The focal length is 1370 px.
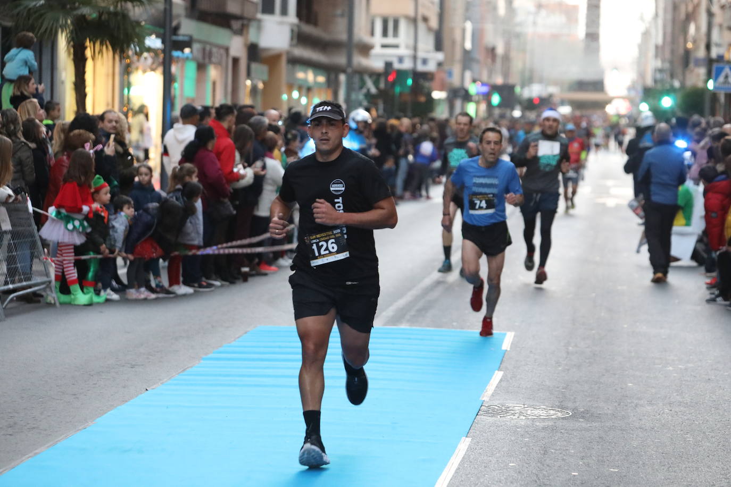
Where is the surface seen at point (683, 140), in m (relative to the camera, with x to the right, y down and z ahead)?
(5.87, -1.91, 25.22)

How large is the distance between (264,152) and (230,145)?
3.50ft

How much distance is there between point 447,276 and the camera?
54.7 ft

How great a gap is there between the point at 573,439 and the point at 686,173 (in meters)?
9.94

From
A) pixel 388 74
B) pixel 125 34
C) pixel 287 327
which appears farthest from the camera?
pixel 388 74

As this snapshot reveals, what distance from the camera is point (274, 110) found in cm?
1883

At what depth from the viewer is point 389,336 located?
38.7 ft

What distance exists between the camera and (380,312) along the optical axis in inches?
525

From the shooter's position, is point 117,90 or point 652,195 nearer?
point 652,195

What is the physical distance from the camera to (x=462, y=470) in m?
7.07

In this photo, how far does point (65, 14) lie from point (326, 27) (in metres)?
35.9

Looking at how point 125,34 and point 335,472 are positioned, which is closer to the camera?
point 335,472

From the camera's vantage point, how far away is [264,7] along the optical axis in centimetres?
4309

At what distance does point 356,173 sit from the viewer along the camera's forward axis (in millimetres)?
7215

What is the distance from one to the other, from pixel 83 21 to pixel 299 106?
31862 mm

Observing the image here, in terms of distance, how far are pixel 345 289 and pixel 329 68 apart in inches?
1939

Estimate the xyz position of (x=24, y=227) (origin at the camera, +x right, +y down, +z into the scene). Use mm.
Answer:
(-3142, -150, 12609)

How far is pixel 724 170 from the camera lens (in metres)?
15.7

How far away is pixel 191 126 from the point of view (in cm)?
1611

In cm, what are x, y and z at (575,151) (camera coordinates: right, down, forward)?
(472, -207, 3069)

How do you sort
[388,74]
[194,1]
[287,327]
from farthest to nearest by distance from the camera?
[388,74] → [194,1] → [287,327]

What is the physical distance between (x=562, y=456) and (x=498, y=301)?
6.26 meters

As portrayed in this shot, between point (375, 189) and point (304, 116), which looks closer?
point (375, 189)
